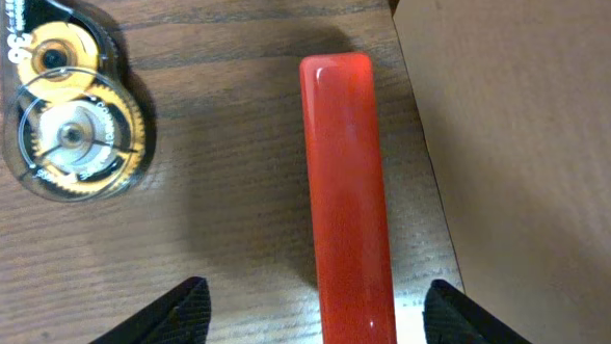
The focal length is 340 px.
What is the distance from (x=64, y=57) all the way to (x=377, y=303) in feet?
0.43

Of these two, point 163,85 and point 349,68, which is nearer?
point 349,68

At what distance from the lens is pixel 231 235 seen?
0.420ft

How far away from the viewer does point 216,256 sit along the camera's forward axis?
0.13m

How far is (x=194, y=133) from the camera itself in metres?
0.13

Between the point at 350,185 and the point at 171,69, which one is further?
the point at 171,69

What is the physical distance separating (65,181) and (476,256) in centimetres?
14.1

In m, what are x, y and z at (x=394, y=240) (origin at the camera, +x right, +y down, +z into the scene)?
(0.033, 0.026, 0.125)

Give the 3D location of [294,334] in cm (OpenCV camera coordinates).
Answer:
(-0.4, 6.1, 12.6)

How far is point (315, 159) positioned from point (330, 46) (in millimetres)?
57

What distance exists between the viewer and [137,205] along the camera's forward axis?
0.13 m

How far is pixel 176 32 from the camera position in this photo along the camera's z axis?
13.1 centimetres

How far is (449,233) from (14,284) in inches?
6.60

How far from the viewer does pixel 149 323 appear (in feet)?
0.22

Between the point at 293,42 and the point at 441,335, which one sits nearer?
the point at 441,335

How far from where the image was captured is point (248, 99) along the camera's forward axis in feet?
0.42

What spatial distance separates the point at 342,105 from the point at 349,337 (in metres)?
0.06

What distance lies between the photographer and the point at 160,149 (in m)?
0.13

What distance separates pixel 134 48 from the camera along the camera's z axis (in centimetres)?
13.2

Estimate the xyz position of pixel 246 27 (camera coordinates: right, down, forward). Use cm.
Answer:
(-2.2, -5.5, 13.0)

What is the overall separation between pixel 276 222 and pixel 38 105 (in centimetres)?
9.2
